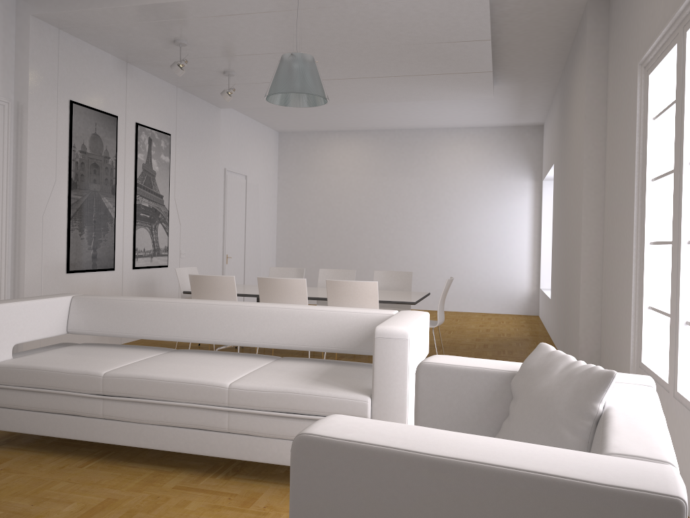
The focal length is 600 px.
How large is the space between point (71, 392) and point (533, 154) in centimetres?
953

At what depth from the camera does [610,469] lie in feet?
3.69

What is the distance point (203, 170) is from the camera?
8.91 metres

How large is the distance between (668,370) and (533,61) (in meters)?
4.95

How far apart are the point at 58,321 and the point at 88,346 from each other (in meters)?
0.25

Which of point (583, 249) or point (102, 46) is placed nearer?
point (583, 249)

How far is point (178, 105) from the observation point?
817 cm

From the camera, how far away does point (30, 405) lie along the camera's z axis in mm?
3393

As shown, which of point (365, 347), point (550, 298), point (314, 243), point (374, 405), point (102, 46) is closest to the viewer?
point (374, 405)

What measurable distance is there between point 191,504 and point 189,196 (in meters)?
6.17

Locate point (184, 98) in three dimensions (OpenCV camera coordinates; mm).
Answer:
(-2239, -2055, 8322)

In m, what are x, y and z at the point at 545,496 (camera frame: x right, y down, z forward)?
(0.37, 0.46, 1.10)

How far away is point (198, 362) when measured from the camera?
3.53 m

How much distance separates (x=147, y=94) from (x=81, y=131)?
1384 millimetres

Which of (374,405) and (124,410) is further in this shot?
(124,410)

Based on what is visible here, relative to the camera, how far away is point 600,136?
538cm

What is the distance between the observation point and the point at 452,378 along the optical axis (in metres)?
2.10

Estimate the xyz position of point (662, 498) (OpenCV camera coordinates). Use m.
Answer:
(0.55, 0.43, 1.03)

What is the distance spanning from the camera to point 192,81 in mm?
7809

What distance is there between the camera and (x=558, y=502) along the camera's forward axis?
3.59 feet

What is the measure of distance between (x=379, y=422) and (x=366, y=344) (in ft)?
7.04

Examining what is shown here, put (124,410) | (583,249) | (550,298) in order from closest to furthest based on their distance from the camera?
(124,410), (583,249), (550,298)

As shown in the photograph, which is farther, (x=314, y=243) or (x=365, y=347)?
(x=314, y=243)
